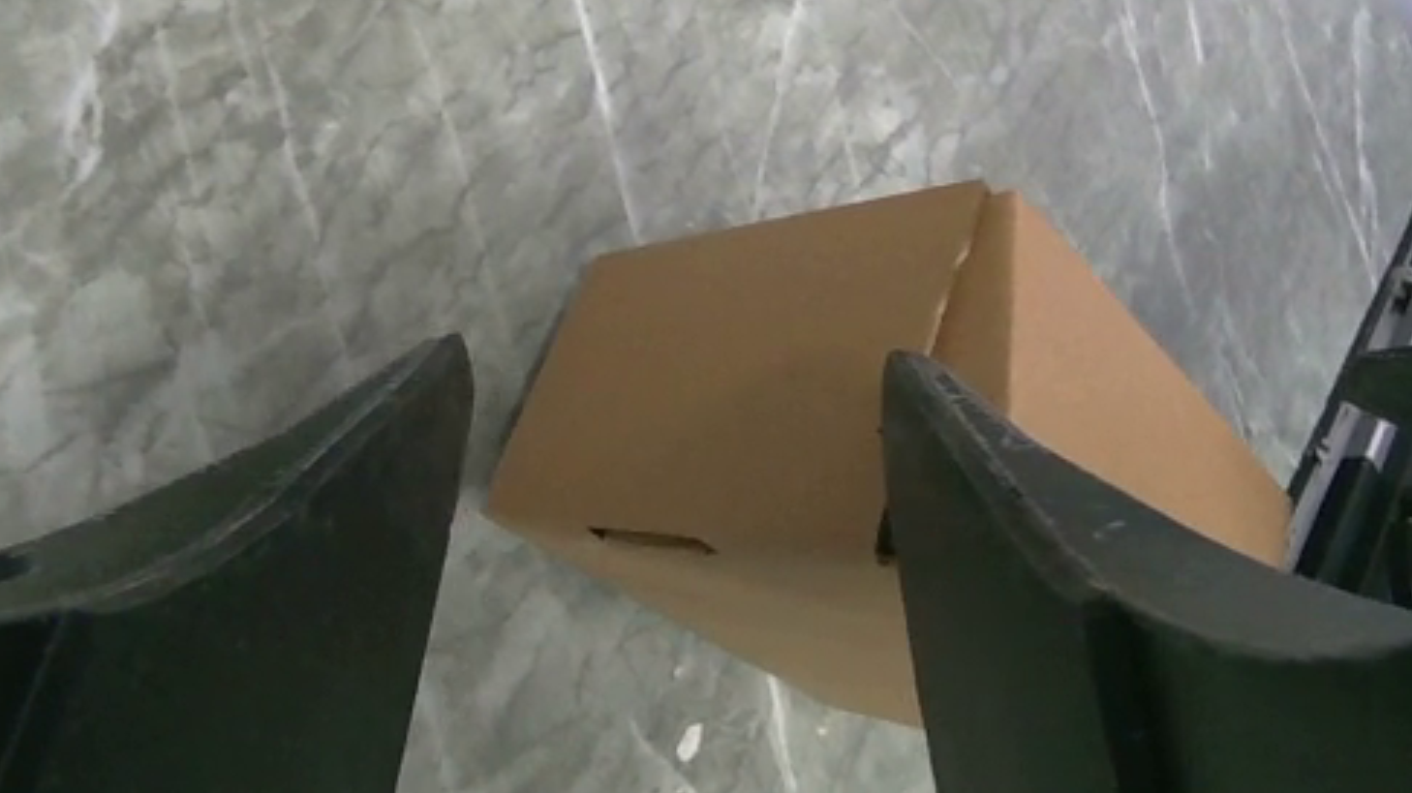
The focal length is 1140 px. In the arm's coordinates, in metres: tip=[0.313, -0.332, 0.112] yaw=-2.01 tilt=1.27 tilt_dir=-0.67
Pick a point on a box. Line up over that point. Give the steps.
Box: pixel (692, 460)
Where the gripper would land: (399, 444)
Gap right in the picture: about 0.024 m
Gap up in the picture: about -0.006 m
Picture right, in the arm's axes = (cos(yaw), sin(yaw)) = (cos(-2.01), sin(-2.01)) = (-0.425, -0.905)
Picture up, in the arm's axes = (-sin(yaw), cos(yaw)) = (0.905, -0.425)
Move = gap right * picture right + gap up * picture up = 0.024 * (-0.425, -0.905) + (-0.006) * (0.905, -0.425) = (-0.016, -0.019) m
Goal = tip + move = (0.313, -0.332) + (-0.016, -0.019) = (0.297, -0.351) m
Length of the move = sqrt((-0.016)^2 + (-0.019)^2) = 0.025 m
Lined up already (within 0.02 m)? 0.025 >= 0.02, so no
